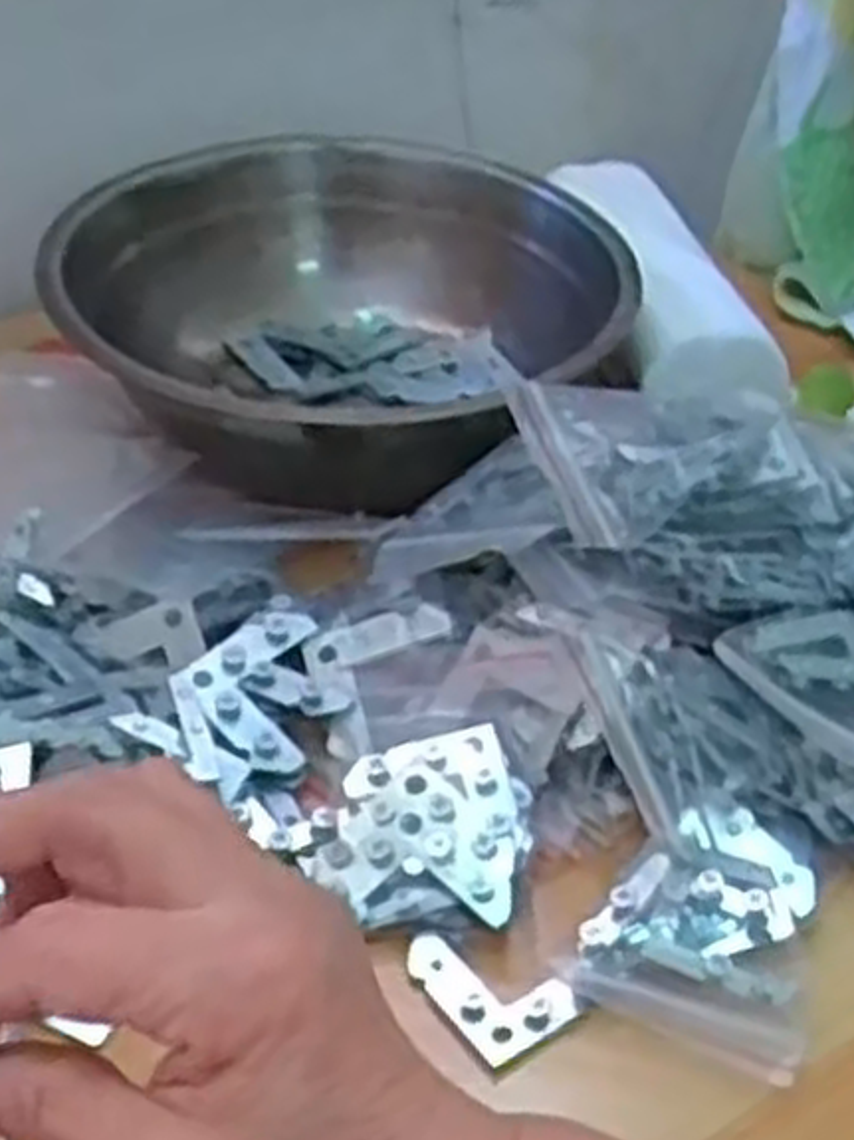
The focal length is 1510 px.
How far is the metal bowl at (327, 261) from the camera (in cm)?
57.9
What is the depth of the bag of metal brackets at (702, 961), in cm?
41.1
